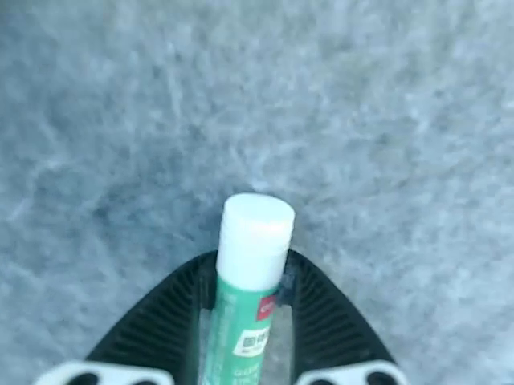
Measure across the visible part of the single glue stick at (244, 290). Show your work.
Physical size ≈ 1.7 cm
Edges: (217, 287), (274, 294)
Apparent size = √((274 - 217)² + (294 - 287)²) = 57 px
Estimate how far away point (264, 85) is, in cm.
9.3
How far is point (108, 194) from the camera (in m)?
0.104
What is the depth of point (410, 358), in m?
0.150
